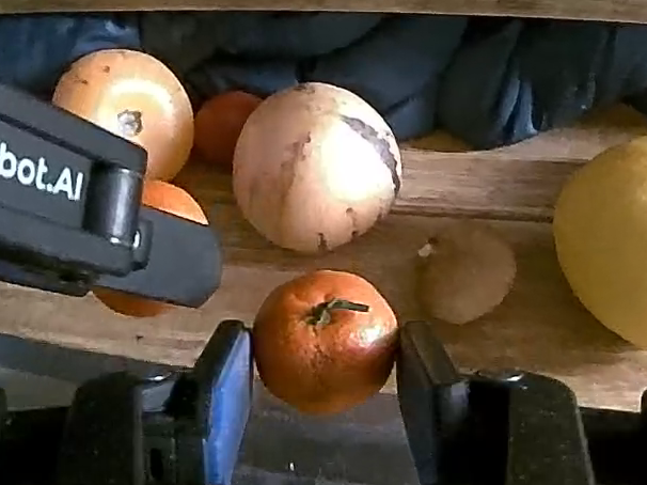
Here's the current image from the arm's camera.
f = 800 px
Operator: will need to grip the small brown kiwi near (466, 274), how wide is it
Robot: 2.6 centimeters.
Operator: farther from camera: the small brown kiwi near (466, 274) or the tan round fruit near (122, 91)?
Robot: The tan round fruit.
